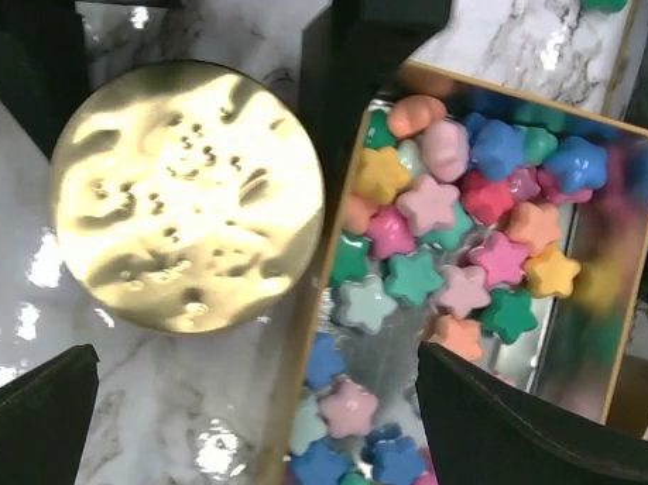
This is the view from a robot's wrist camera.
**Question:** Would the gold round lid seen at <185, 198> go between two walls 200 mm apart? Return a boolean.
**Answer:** True

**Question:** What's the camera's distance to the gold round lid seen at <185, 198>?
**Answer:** About 6.5 in.

